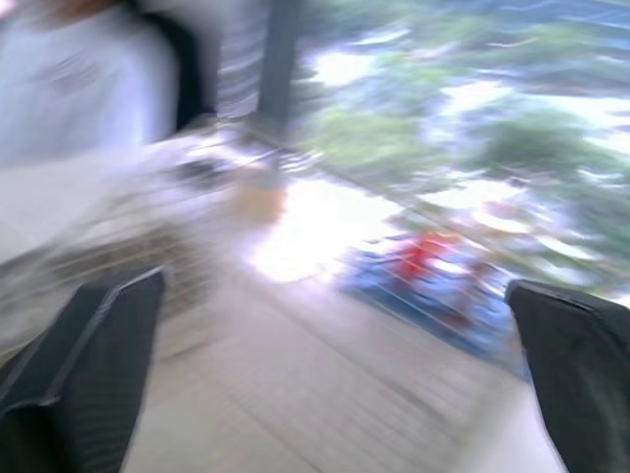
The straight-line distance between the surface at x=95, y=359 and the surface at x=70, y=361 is 0.5 centimeters.
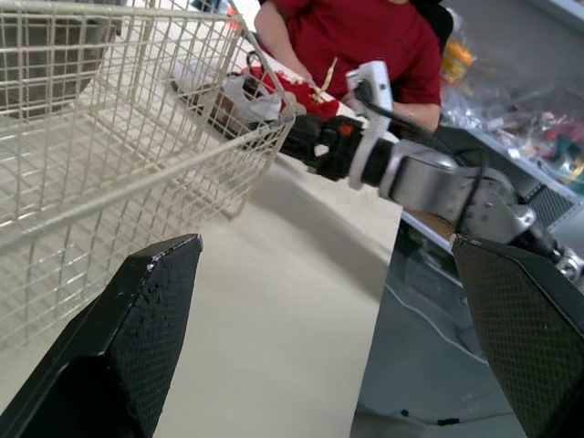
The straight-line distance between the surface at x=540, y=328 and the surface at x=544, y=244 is 29.8 centimeters.
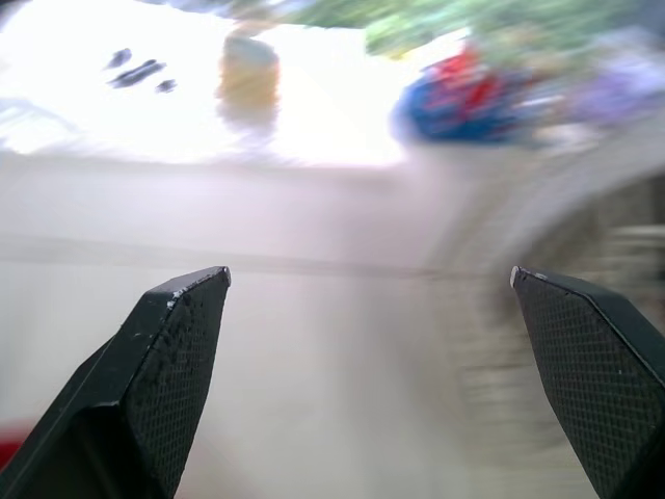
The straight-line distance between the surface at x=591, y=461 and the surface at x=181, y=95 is 44.6 centimeters.
